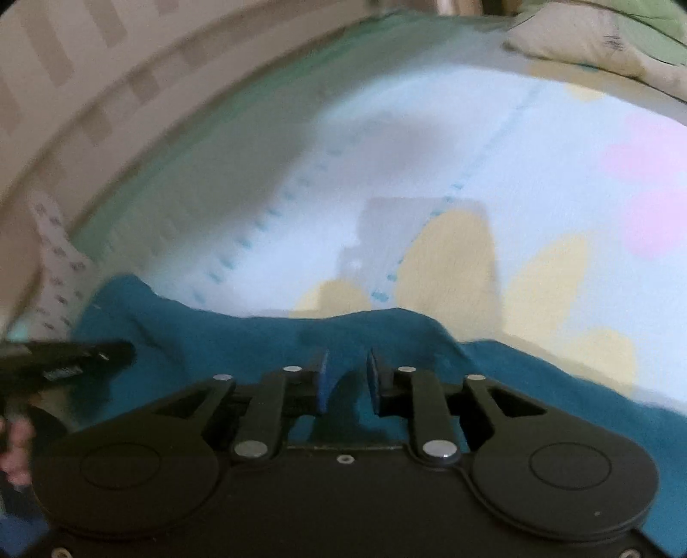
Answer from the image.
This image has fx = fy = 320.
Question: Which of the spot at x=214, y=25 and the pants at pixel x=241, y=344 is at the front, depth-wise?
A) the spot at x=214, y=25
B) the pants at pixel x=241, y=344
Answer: B

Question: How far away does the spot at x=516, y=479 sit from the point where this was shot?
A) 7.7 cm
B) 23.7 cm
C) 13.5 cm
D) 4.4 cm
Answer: D

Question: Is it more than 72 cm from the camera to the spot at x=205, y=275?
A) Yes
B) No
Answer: B

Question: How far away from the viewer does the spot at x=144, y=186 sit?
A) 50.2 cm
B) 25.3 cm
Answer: A

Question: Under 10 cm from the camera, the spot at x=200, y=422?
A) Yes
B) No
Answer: A

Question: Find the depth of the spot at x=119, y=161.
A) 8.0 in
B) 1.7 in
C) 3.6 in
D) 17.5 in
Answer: D

